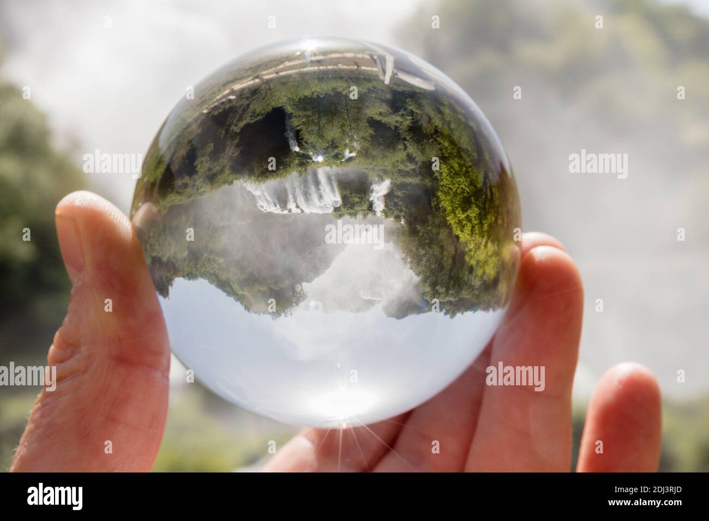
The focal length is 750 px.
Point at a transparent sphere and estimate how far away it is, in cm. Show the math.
Location: (328, 231)
Edges: (271, 47), (387, 415)
Size in the image = √((387 - 271)² + (415 - 47)²) = 386 px
Actual size ≈ 8.0 cm
Distance = focal length · actual size / size in the image = 750 · 8.0 / 386 = 15.5 cm
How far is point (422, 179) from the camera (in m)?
0.152
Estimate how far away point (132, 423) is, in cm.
18.8
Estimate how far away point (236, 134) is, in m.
0.154
